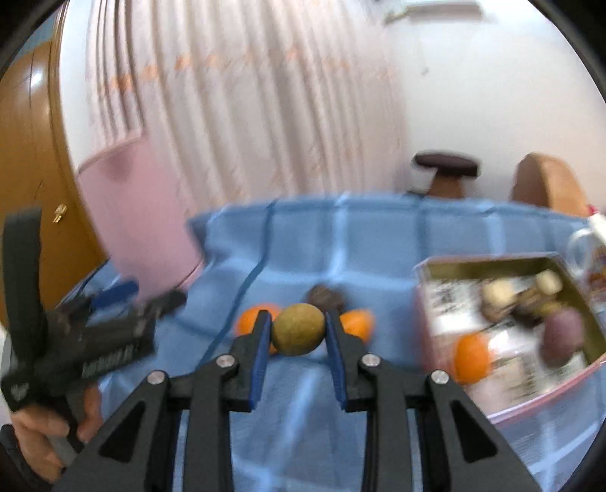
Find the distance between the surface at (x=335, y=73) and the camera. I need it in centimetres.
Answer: Approx. 120.6 centimetres
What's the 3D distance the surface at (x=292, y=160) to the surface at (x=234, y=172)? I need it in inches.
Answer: Approx. 15.7 inches
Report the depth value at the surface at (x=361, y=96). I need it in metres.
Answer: Approx. 1.485 metres
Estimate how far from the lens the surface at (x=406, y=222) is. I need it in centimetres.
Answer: Approx. 26.0 centimetres
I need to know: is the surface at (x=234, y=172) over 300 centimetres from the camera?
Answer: No
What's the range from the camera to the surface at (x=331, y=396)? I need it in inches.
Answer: Approx. 5.9 inches
